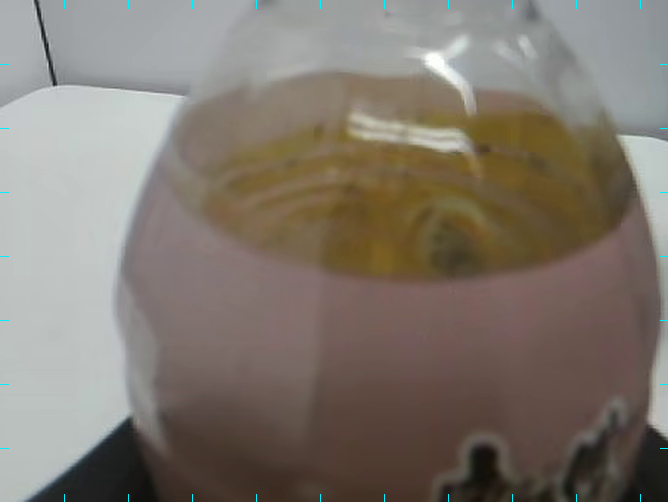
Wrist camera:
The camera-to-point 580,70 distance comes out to 55 cm.
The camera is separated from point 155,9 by 66 cm.
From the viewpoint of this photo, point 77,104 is 68 cm away.
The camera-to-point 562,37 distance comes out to 54 cm.
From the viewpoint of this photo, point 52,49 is 73 cm away.
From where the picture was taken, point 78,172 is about 55 cm away.
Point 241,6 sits 62 cm from the camera.
